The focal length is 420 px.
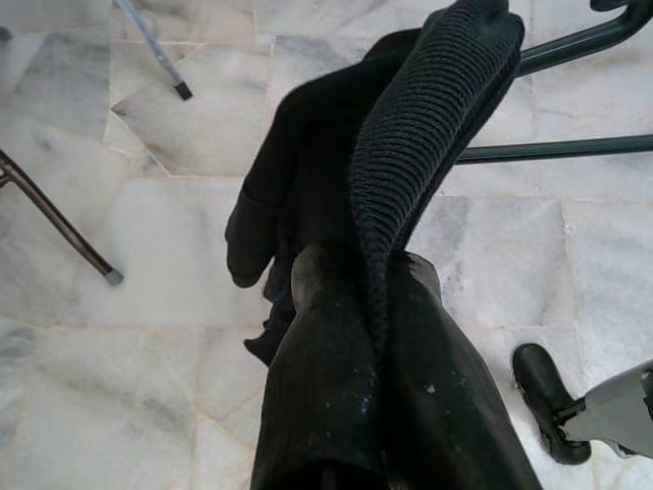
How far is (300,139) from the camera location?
5.31 inches

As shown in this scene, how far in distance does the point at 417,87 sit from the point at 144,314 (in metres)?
0.752

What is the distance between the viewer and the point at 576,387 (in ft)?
2.209

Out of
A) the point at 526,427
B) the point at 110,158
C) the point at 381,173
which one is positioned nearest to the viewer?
the point at 381,173

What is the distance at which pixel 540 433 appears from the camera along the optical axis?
65.5cm

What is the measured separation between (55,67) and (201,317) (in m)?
0.622

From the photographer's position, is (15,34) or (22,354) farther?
(15,34)

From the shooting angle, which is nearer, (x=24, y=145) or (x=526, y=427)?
(x=526, y=427)

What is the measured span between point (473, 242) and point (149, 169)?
632mm

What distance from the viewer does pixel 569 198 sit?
77.1cm

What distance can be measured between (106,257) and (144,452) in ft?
1.130

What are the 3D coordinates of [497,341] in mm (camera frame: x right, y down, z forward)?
(284, 163, 697)

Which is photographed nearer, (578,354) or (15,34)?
(578,354)

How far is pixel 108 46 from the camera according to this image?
0.863 metres

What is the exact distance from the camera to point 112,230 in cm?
76.5

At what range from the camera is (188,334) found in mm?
717

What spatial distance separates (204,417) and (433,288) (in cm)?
71.5

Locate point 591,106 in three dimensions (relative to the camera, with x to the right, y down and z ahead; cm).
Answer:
(52.8, -28.1, 82.5)

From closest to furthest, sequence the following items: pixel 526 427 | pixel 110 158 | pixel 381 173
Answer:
pixel 381 173 → pixel 526 427 → pixel 110 158

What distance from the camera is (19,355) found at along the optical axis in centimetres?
71.6

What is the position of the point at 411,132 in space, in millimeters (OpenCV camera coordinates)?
(15, -20, 74)

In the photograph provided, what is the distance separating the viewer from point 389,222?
72mm

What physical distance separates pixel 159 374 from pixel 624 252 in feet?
2.790
